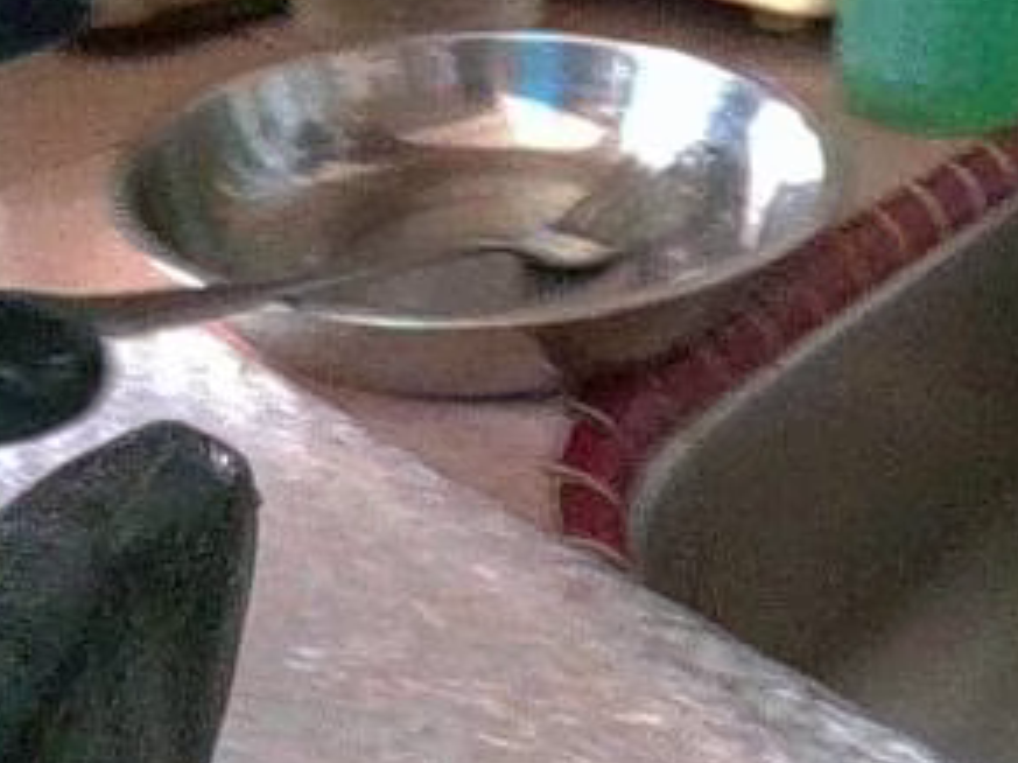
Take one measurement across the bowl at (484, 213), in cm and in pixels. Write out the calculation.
Physical span ≈ 15.1 cm
Edges: (120, 213), (834, 213)
Span in the image = 834 - 120 = 714 px
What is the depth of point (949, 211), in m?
0.377
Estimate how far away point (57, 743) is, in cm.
6.7
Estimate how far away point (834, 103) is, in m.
0.414
